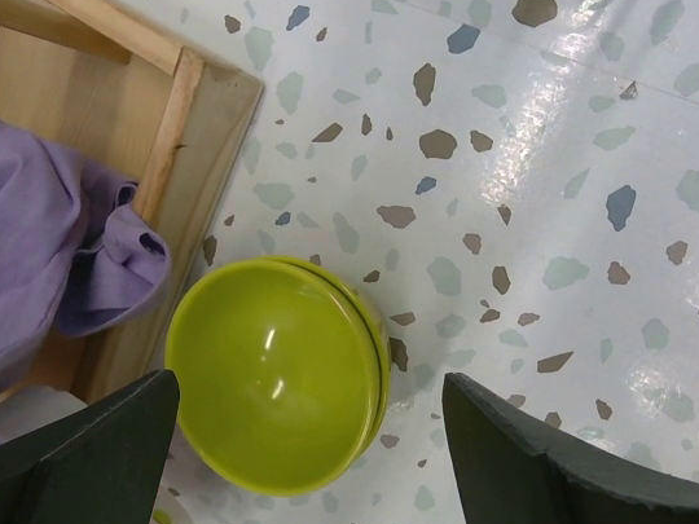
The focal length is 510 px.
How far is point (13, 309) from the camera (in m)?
0.242
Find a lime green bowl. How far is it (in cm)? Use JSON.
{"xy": [272, 357], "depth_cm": 27.2}
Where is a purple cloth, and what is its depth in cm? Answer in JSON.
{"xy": [31, 238], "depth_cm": 25.1}
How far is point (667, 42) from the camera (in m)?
0.207
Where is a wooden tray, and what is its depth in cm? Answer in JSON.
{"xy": [51, 57], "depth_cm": 34.0}
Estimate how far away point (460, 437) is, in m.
0.129
